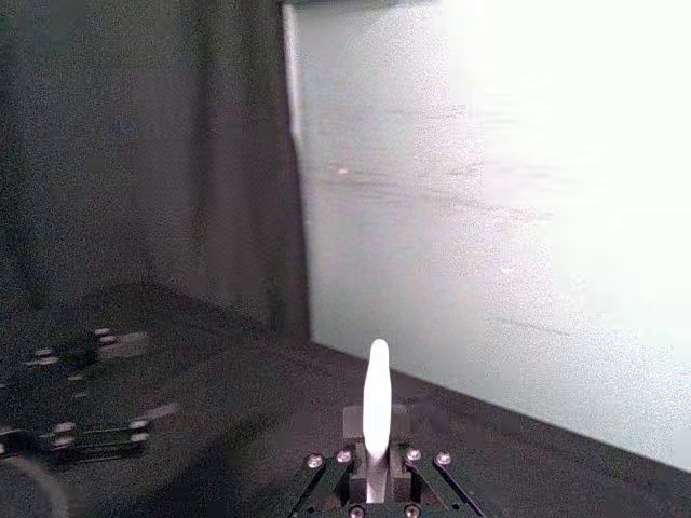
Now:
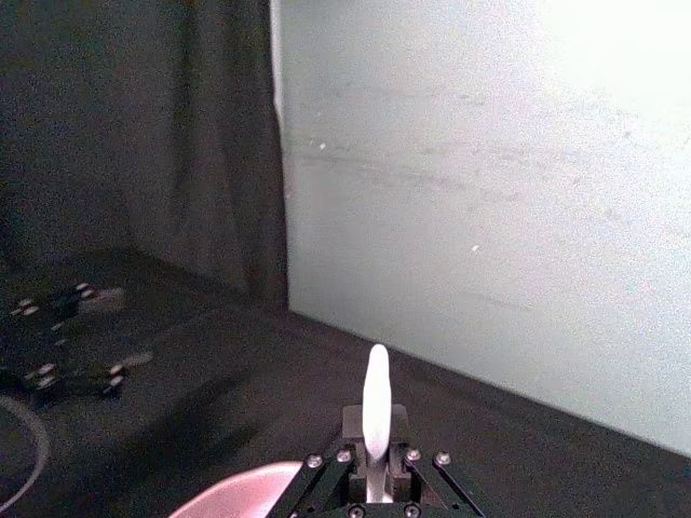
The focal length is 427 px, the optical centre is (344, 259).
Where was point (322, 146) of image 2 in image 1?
[342, 171]
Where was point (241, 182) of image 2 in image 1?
[260, 212]
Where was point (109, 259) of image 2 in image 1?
[129, 295]
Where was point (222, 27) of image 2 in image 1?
[239, 58]
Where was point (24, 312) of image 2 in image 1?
[40, 363]
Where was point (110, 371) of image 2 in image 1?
[133, 426]
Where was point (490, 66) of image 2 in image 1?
[516, 81]
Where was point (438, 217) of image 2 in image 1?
[467, 239]
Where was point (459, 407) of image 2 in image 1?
[510, 451]
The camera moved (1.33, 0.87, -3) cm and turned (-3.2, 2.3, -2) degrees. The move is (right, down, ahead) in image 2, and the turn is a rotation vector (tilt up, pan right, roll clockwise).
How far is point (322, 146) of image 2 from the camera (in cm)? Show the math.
Same point in image 1: (342, 171)
Lens distortion: small
With the camera's turn undone = (342, 171) rotated by (3.2, -2.3, 2) degrees = (328, 145)
Parallax in x = 328 - 322 = 6 px, too small to triangulate
Estimated depth ~ 84.3 cm
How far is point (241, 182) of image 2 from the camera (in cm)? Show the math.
Same point in image 1: (260, 212)
Lens distortion: small
With the camera's turn undone = (260, 212) rotated by (3.2, -2.3, 2) degrees = (243, 184)
Parallax in x = 243 - 241 = 2 px, too small to triangulate
Estimated depth ~ 87.5 cm
